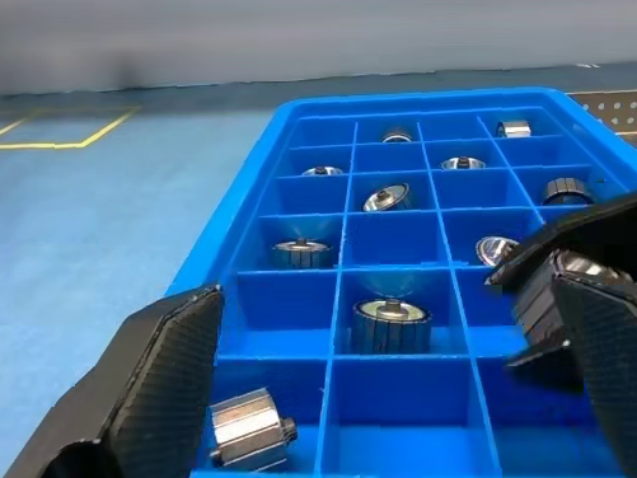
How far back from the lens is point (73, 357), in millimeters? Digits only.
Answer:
257
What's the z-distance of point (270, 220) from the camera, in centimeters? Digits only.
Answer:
27.2
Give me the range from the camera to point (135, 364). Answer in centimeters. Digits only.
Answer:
7.1
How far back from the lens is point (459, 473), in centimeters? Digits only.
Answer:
17.2
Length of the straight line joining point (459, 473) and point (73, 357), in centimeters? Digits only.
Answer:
19.3
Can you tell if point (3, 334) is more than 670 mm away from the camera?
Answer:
No.
